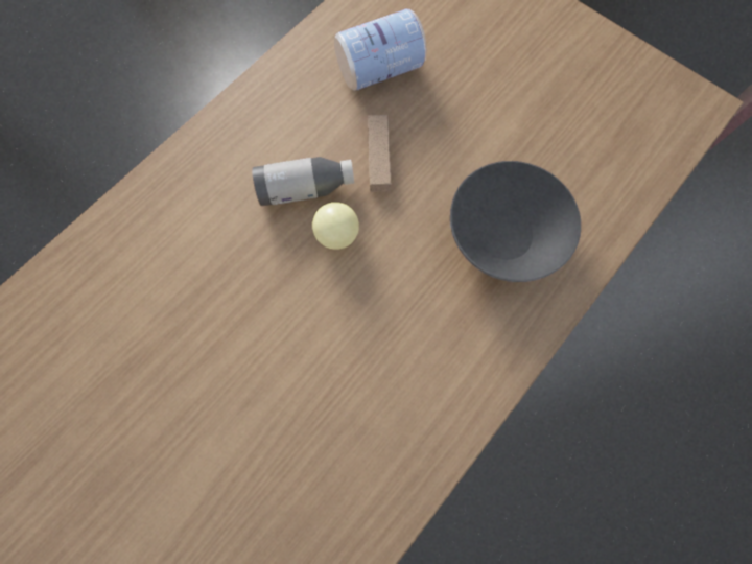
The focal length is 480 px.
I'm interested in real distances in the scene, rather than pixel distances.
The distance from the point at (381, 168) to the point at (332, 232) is 12.1 centimeters.
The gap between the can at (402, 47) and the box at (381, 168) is 4.3 centimeters.
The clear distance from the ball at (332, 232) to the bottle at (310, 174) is 2.0 centimeters.
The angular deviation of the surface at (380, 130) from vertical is 90 deg.
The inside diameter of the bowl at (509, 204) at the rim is 15.2 centimeters.
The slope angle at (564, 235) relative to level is 52 deg.
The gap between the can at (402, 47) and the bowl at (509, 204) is 18.6 centimeters.
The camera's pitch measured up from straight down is 17 deg.
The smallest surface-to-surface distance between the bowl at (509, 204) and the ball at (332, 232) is 11.1 centimeters.
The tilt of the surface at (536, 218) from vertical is 58 deg.
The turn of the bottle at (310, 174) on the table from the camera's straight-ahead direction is 79 deg.
